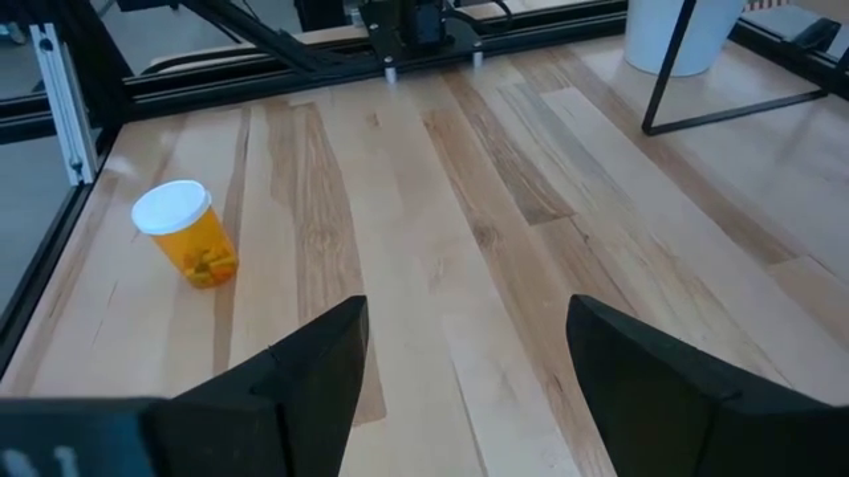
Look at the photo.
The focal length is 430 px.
- With 30 cm more along my pointing direction, would I still be short of the white cap?
= Nope.
- Exercise: find the lateral displacement from the fingertips to the white cap. I need it in centimeters.
= 17.6 to the left
